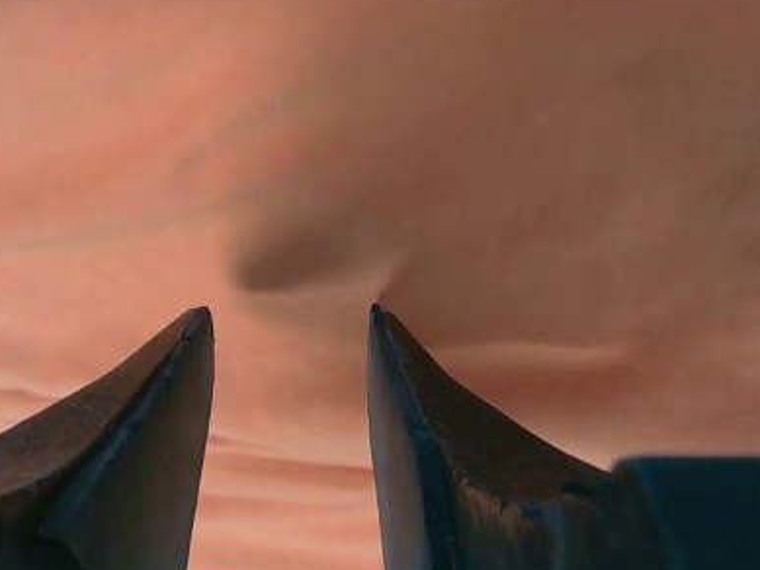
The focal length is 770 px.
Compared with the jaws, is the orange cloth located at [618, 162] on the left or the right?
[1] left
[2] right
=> [2] right
